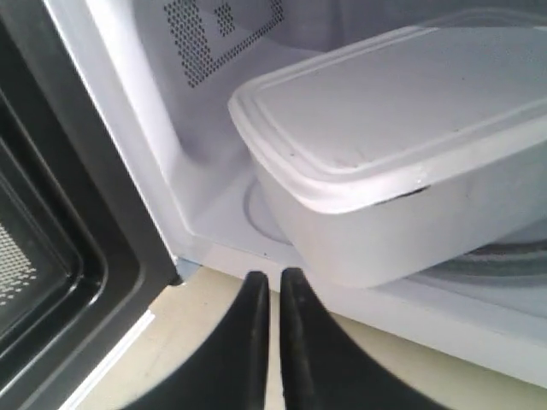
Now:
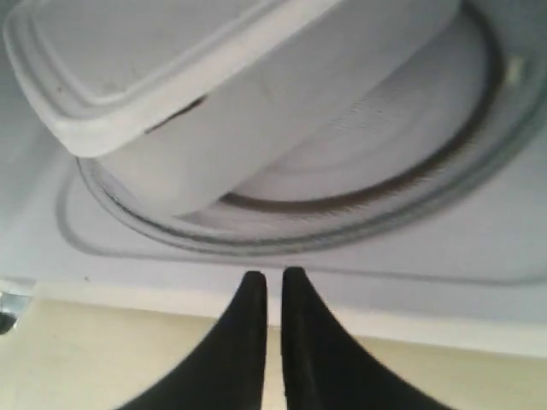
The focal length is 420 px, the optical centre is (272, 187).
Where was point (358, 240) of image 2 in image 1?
[500, 280]
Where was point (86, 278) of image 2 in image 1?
[262, 255]
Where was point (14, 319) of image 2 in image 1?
[182, 280]
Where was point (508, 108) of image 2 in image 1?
out of view
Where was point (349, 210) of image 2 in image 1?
[495, 256]
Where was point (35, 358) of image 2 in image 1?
[189, 315]
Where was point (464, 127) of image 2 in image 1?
out of view
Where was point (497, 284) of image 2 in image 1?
out of view
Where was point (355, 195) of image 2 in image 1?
[501, 246]
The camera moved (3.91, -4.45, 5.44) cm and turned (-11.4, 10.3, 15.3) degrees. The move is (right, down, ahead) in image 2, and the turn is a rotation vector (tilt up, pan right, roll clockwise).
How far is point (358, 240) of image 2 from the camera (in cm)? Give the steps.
Same point in image 1: (500, 280)
Lens distortion: small
Corrected for the turn = (500, 280) rotated by (11.4, -10.3, -15.3) degrees = (413, 144)
Shift in y = 144 - 240 = -96 px
Pixels from centre = 144 - 187 = -43 px
Depth = (focal length · move down - pixels from centre · move ahead) / shift = (420 · (-4.45) - (-43) · 5.44) / (-96) = (-1869 - (-233.92)) / (-96) = -1635.08 / (-96) = 17.0 cm
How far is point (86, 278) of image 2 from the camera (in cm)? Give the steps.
Same point in image 1: (262, 255)
Lens distortion: small
Corrected for the turn = (262, 255) rotated by (11.4, -10.3, -15.3) degrees = (194, 182)
Shift in x = 194 - 86 = 108 px
Pixels from centre = 194 - 272 = -78 px
Depth = (focal length · move right - pixels from centre · move ahead) / shift = (420 · 3.91 - (-78) · 5.44) / 108 = (1642.2 - (-424.32)) / 108 = 2066.52 / 108 = 19.1 cm
